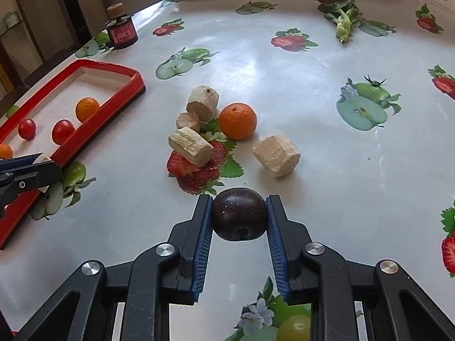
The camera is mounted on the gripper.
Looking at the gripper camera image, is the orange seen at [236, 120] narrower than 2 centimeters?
no
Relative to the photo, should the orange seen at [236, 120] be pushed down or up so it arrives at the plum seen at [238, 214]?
down
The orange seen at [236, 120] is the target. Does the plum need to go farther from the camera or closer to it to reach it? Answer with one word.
farther
